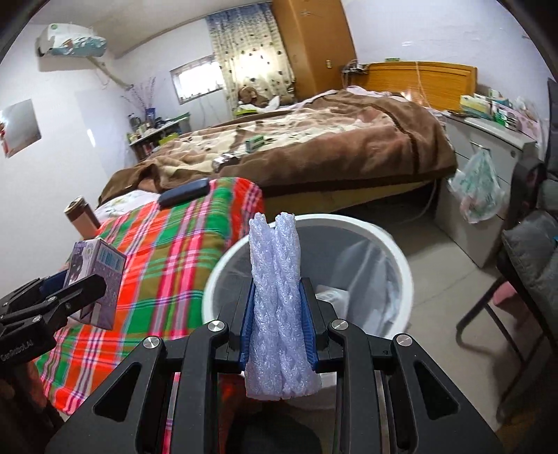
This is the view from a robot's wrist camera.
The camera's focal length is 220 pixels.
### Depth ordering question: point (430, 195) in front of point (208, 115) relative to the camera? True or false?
True.

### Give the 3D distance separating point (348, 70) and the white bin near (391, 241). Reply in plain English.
The vector from point (348, 70) to the white bin near (391, 241) has a length of 2048 mm.

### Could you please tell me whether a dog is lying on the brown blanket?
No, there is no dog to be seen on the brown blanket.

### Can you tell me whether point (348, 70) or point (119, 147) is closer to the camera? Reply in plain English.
From the camera's viewpoint, the closer of point (348, 70) and point (119, 147) is point (348, 70).

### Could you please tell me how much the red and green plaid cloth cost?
I'm sorry, but the photo can't show what the plaid cloth cost.

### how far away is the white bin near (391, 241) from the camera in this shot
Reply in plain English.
The white bin near (391, 241) sits 237 mm from the camera.

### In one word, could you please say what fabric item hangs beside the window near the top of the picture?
Curtain

